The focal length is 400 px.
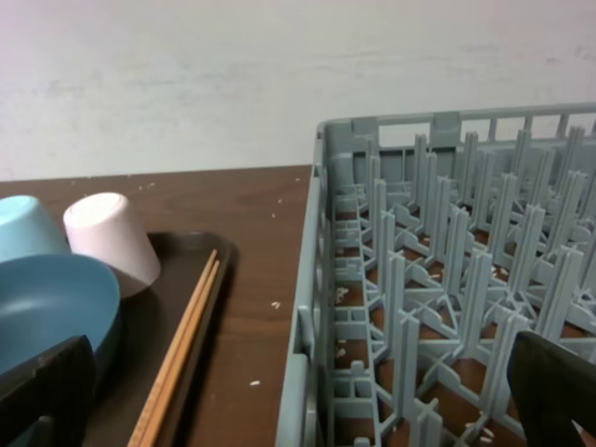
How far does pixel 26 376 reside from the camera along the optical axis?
0.234 ft

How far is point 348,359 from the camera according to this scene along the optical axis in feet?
0.985

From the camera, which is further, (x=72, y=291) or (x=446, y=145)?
(x=446, y=145)

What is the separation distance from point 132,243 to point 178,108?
29.1cm

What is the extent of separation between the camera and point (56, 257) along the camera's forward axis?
0.358 metres

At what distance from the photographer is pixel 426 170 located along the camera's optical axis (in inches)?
17.95

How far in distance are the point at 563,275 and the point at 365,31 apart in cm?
40.0

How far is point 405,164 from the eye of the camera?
0.490m

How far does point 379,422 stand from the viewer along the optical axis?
0.808 ft

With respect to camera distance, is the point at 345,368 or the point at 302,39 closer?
the point at 345,368

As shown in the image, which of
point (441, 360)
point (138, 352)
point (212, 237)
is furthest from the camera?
point (212, 237)

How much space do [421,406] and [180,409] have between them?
0.156m

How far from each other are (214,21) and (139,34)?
10.6cm

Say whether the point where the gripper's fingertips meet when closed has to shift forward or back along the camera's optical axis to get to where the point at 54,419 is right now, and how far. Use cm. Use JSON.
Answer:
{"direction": "back", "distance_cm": 1.9}

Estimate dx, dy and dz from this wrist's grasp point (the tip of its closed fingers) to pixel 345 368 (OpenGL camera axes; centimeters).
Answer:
(3.4, -7.1, -19.9)

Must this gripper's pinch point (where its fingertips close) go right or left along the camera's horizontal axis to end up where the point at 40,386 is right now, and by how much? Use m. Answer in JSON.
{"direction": "left", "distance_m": 0.048}

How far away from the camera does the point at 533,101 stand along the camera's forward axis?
539mm

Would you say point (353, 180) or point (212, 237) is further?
point (353, 180)

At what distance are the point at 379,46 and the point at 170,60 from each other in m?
0.286

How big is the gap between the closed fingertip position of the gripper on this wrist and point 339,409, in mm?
185

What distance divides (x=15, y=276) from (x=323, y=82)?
424 mm

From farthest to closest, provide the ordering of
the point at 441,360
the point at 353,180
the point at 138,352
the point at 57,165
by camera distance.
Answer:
1. the point at 57,165
2. the point at 353,180
3. the point at 138,352
4. the point at 441,360

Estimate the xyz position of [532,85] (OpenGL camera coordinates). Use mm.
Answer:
(314, 185, -530)

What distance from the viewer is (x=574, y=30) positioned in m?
0.493

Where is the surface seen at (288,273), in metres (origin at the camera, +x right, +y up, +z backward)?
(-0.009, -0.049, -0.390)

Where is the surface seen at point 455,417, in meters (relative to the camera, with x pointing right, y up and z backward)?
(0.099, -0.122, -0.250)

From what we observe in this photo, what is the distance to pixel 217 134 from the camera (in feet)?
1.998
